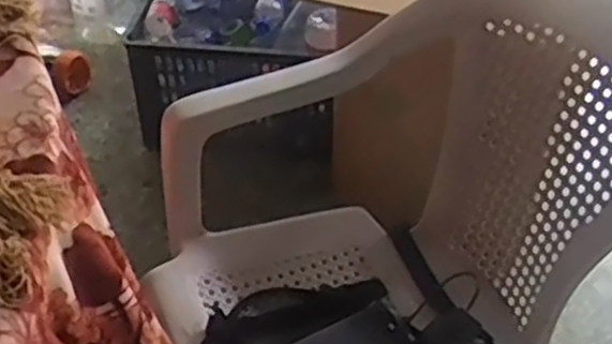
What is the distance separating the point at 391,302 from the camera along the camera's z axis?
3.363 feet

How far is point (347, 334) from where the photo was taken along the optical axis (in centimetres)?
96.4

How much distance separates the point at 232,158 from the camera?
1704 millimetres

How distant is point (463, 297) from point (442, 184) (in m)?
0.145

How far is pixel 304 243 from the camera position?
1.070 meters

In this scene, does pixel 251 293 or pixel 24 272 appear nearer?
pixel 24 272

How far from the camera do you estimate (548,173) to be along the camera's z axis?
2.933ft

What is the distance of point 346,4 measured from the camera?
1.136 m

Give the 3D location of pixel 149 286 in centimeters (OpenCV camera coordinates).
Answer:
(-20.0, 14.7, 100.6)

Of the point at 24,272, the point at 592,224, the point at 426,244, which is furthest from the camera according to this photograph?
the point at 426,244

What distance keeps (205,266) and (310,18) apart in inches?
28.40

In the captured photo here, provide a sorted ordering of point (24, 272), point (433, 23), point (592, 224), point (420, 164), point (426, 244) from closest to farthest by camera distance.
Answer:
point (24, 272) → point (592, 224) → point (433, 23) → point (426, 244) → point (420, 164)

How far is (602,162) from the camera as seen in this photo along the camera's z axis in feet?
2.723

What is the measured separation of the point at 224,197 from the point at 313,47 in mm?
395

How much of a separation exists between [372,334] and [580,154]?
31.5 cm

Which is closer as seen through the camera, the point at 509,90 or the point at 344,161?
the point at 509,90

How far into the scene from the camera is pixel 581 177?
85.3 centimetres

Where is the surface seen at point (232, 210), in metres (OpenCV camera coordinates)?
(-0.163, 0.084, 1.735)

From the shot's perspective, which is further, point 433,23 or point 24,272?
point 433,23

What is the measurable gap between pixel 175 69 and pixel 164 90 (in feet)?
0.191

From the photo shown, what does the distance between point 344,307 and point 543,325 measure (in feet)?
0.765

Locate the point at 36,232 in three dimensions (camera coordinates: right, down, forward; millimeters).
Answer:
(-206, 46, 597)

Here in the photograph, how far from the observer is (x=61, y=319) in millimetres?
654
